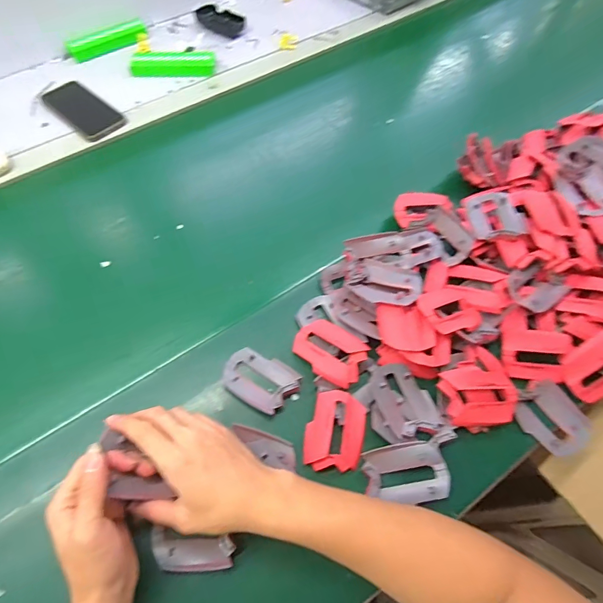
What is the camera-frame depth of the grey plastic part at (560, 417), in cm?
43.1
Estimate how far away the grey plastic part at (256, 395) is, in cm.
44.2
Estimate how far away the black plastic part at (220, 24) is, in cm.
81.2
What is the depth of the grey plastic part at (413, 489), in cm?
39.4
